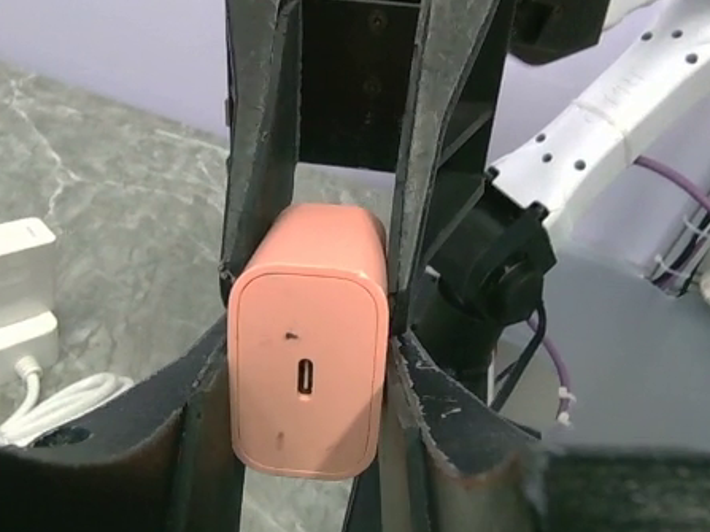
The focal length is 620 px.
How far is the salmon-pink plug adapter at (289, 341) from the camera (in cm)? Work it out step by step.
Physical span ≈ 2.7 cm
Endpoints: (229, 341), (386, 341)
Apparent span = 386 - 229 = 157 px
Distance = focal length * physical span / apparent span = 620 * 2.7 / 157 = 10.7 cm
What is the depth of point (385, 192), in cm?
72.4
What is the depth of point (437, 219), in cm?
16.2
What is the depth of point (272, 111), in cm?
13.3
